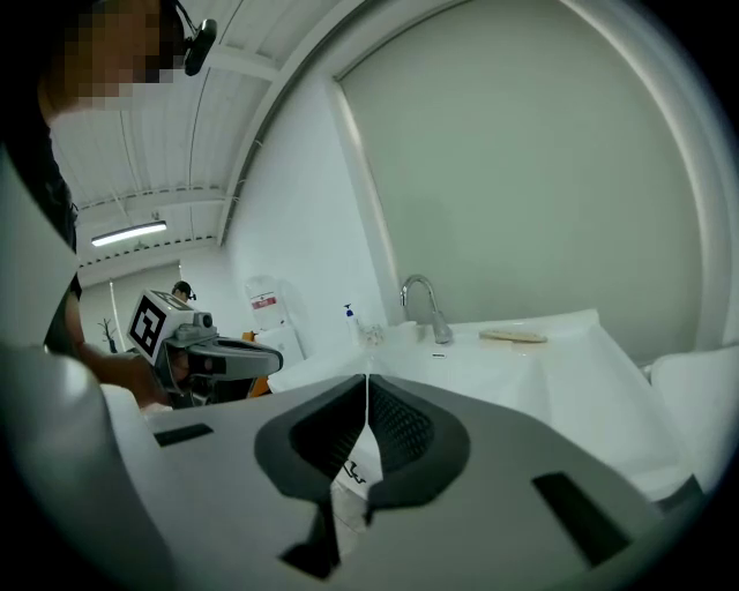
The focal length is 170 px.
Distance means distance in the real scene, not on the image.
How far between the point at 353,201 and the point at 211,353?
0.79m

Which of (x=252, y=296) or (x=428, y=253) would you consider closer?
(x=428, y=253)

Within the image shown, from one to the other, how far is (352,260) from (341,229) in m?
0.17

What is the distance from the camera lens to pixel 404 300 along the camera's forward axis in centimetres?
49.4

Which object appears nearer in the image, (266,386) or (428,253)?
(428,253)

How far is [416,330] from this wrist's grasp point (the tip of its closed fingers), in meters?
0.56

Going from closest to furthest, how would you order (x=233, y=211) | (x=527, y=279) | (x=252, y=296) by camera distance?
(x=527, y=279) < (x=252, y=296) < (x=233, y=211)

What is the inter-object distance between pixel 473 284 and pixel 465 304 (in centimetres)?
9.6

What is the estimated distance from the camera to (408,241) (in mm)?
824

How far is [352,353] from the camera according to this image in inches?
28.50

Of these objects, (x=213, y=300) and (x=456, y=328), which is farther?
(x=213, y=300)

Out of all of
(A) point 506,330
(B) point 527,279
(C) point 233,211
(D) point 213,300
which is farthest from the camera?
(D) point 213,300

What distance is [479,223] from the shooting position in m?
0.61

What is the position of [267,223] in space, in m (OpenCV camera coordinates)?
(-0.942, -0.628, 1.425)

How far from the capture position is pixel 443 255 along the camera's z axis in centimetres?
73.2

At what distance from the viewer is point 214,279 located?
9.636 feet

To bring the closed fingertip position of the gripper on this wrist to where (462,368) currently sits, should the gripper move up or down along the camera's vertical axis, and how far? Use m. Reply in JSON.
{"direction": "down", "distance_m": 0.192}

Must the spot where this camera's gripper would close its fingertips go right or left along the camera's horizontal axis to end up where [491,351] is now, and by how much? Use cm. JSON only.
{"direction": "right", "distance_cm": 36.7}

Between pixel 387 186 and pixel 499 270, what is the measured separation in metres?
0.66

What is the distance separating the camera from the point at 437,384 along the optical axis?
1.752 ft

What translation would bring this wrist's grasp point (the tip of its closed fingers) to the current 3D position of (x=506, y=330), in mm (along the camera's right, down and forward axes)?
(445, 74, 360)

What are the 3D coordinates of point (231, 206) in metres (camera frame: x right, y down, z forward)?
(-2.222, -1.375, 2.221)

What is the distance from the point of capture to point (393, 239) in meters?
0.87

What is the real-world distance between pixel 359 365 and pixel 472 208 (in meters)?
0.78

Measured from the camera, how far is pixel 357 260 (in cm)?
83.0

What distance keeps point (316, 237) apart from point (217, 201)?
92.99 inches

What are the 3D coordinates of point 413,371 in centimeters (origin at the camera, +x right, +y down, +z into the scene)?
(16.4, 29.4, 59.6)
